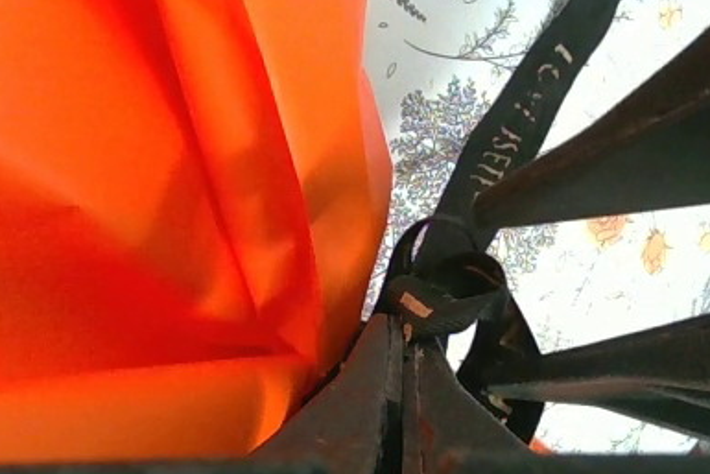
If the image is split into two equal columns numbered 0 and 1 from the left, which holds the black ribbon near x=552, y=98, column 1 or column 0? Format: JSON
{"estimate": "column 1"}
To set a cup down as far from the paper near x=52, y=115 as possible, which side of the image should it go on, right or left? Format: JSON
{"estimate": "right"}
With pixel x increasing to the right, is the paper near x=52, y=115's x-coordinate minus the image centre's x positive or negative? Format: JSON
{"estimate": "negative"}
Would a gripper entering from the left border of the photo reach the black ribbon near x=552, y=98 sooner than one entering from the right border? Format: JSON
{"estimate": "no"}
